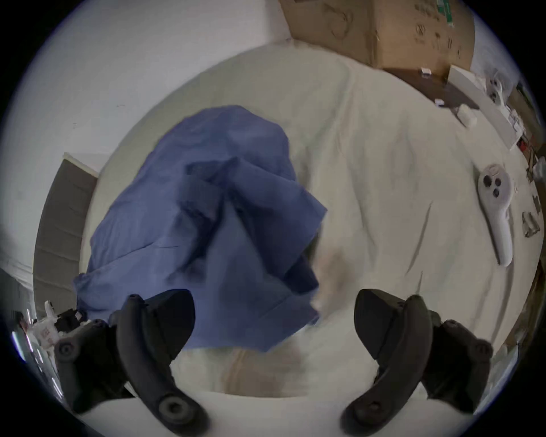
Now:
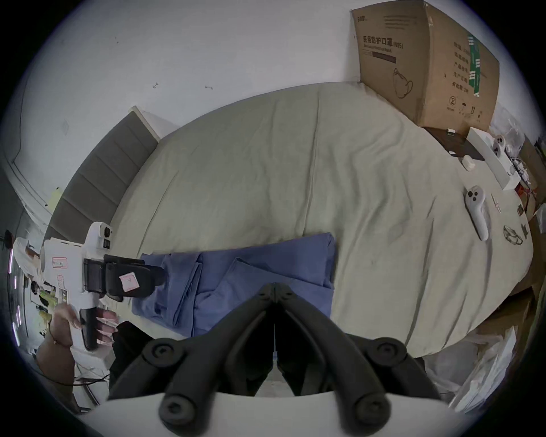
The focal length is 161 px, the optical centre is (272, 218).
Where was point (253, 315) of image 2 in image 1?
on the gripper
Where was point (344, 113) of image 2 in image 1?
[254, 81]
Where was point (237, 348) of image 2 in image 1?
on the gripper
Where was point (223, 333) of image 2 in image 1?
on the gripper
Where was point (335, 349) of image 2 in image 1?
on the gripper
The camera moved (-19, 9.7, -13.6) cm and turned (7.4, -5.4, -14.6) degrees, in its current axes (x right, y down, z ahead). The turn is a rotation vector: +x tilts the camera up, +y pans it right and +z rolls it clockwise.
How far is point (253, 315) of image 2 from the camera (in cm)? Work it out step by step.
Same point in image 1: it moves with the camera, so can't triangulate
Depth by eye ≈ 6.6 cm
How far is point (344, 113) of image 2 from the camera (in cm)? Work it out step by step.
Same point in image 1: (254, 81)
Lens distortion: too large to triangulate
Depth by eye ≈ 45.0 cm
